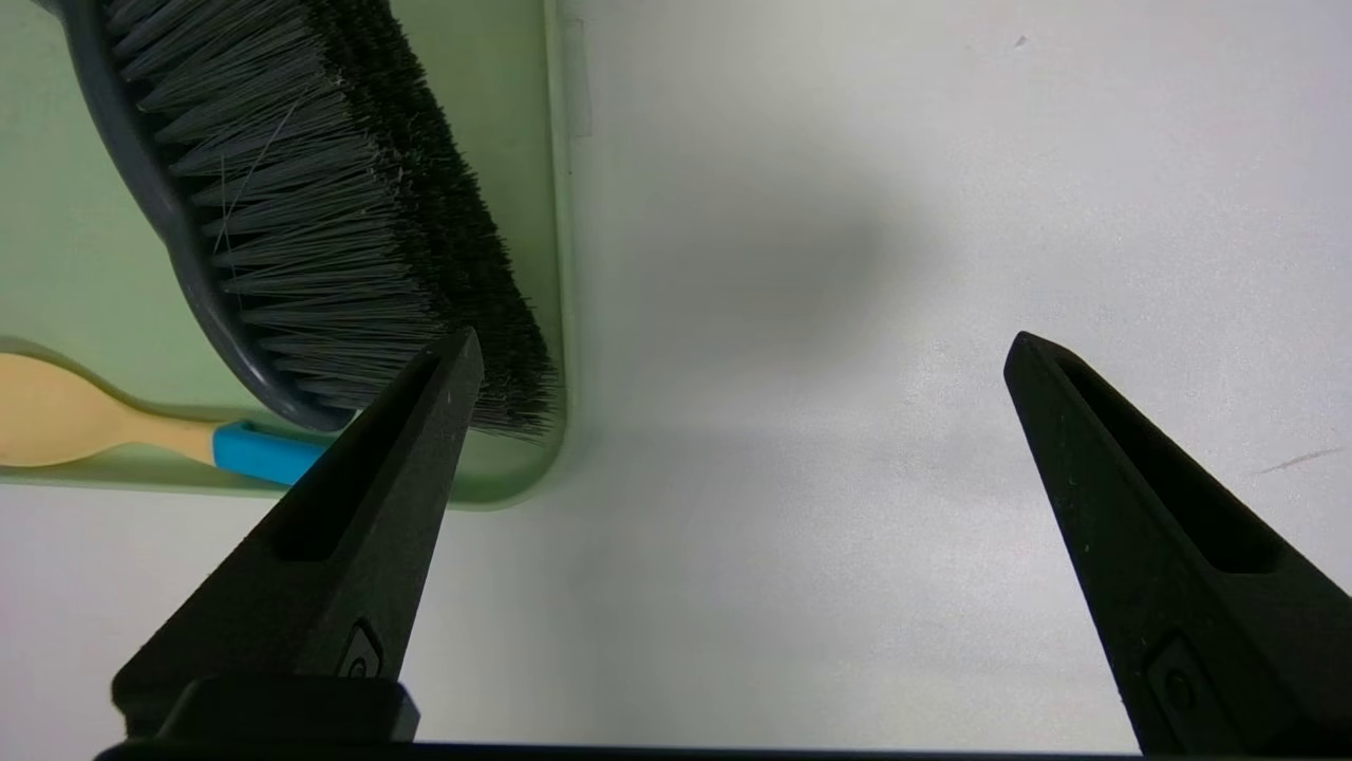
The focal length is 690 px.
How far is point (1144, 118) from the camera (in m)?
0.18
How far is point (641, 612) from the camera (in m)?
0.23
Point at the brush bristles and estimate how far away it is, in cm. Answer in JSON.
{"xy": [339, 212], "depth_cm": 15.8}
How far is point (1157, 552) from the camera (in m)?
0.08
